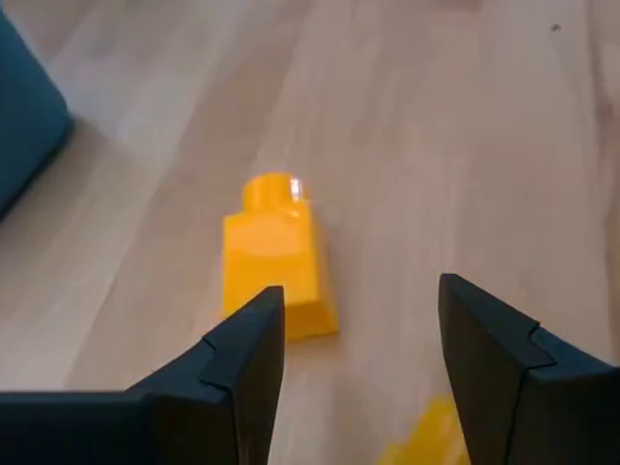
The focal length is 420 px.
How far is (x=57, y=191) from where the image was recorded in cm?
22.0

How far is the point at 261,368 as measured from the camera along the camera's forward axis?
3.06 inches

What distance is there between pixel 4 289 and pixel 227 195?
11.7 cm

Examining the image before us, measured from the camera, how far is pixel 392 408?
0.13 m

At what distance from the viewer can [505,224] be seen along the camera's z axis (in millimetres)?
152

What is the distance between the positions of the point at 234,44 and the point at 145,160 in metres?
0.09

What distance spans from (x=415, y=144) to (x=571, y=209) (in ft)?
0.21

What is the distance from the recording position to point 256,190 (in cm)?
15.5

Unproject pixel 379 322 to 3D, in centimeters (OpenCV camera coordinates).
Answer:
(2.4, 3.1, 14.4)

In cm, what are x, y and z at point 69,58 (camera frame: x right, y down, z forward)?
(-16.9, -12.2, 28.9)

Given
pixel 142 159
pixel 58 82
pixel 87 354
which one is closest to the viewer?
pixel 87 354

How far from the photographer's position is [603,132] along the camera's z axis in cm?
16.1

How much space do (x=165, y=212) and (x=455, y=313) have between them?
0.15m

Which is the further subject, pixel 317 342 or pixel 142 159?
pixel 142 159

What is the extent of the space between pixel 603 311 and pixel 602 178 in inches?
2.01

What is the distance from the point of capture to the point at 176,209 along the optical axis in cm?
19.3

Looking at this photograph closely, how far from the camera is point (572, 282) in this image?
13.6 centimetres

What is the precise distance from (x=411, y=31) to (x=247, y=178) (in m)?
0.12

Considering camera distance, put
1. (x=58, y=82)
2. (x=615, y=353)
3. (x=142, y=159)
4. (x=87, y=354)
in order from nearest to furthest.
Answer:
1. (x=615, y=353)
2. (x=87, y=354)
3. (x=142, y=159)
4. (x=58, y=82)

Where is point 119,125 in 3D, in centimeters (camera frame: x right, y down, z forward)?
(-10.9, -6.1, 23.7)

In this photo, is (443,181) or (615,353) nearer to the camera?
(615,353)

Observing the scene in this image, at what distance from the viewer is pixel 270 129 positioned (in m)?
0.20

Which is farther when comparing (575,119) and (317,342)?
(575,119)
